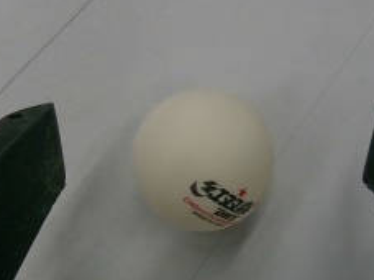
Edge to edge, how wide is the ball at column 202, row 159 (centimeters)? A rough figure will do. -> Close to 4 cm.
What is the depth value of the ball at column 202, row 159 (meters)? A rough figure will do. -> It's about 0.08 m away.
